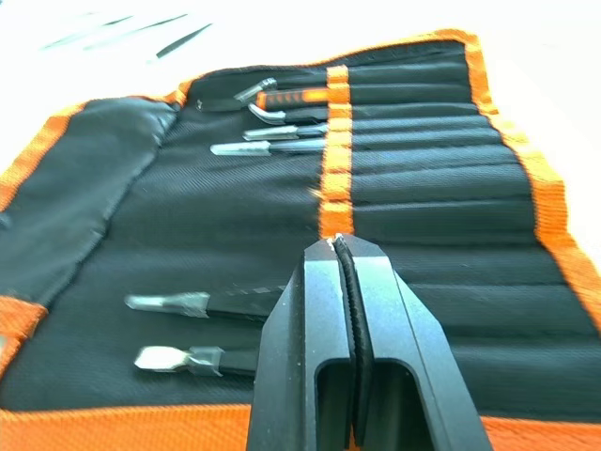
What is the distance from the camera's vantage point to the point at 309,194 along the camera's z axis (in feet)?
0.450

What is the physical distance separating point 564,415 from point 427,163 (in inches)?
3.50

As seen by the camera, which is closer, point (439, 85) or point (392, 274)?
point (392, 274)

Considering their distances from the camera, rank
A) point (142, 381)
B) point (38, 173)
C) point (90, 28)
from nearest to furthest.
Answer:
point (142, 381)
point (38, 173)
point (90, 28)

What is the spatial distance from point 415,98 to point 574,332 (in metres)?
0.127

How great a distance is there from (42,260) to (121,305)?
0.041 metres

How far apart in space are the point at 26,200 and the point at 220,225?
87mm

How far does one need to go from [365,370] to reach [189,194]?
0.110m

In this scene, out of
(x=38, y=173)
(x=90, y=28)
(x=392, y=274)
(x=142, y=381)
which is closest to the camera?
(x=392, y=274)

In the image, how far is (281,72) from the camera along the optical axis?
0.690ft

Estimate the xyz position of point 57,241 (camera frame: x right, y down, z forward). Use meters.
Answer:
(-0.091, 0.006, 0.137)

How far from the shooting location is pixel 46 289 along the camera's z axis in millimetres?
120

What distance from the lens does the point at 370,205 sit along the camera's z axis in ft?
0.426

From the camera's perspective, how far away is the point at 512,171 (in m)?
0.128

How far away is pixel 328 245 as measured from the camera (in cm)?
9.6

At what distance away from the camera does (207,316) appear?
110 millimetres

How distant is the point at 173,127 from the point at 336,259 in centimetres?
15.0

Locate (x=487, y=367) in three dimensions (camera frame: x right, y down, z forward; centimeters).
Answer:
(4.6, 3.5, 9.0)

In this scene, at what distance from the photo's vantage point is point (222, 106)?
7.93 inches

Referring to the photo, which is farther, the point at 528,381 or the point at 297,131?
the point at 297,131

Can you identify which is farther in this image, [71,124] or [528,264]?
[71,124]

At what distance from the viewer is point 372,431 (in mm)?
62

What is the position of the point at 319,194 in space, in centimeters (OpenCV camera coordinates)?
(0.7, -1.2, 13.6)
